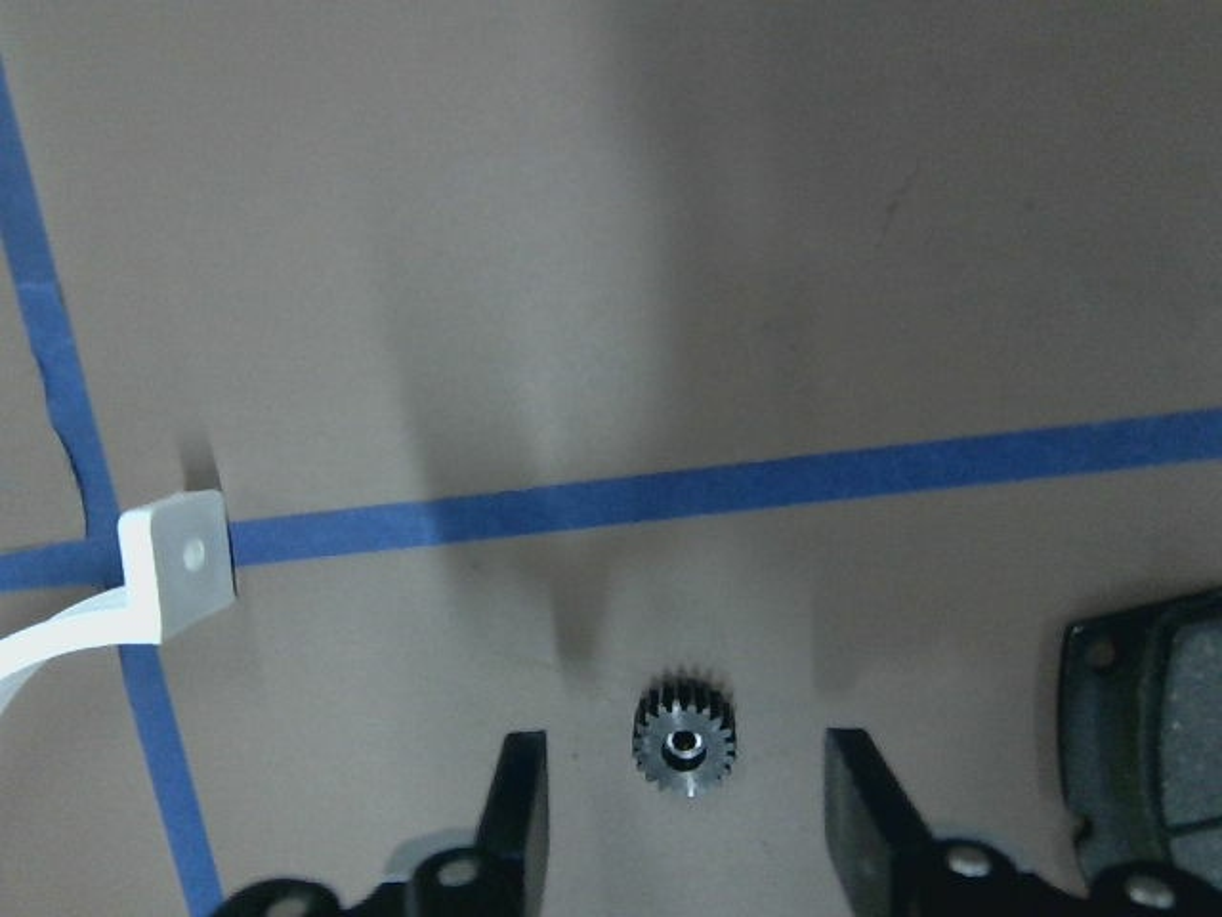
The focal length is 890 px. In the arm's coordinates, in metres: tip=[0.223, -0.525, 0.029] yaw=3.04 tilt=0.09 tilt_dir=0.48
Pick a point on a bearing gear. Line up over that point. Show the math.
Bearing gear: pixel (684, 744)
Where the gripper would land: (685, 726)
Error right in the image ~ 0.001 m
Error up in the image ~ -0.005 m
Image right, in the arm's axes = (cos(yaw), sin(yaw)) = (cos(3.04), sin(3.04)) = (-0.995, 0.101)
Image up, in the arm's axes = (-sin(yaw), cos(yaw)) = (-0.101, -0.995)
Move = error right * image right + error up * image up = 0.001 * (-0.995, 0.101) + (-0.005) * (-0.101, -0.995) = (0.000, 0.005) m
New position = tip + move = (0.223, -0.525) + (0.000, 0.005) = (0.223, -0.520) m
Distance to move = sqrt(0.000**2 + 0.005**2) = 0.005 m
Lined up before moving (within 0.02 m)? 0.005 < 0.02, so yes
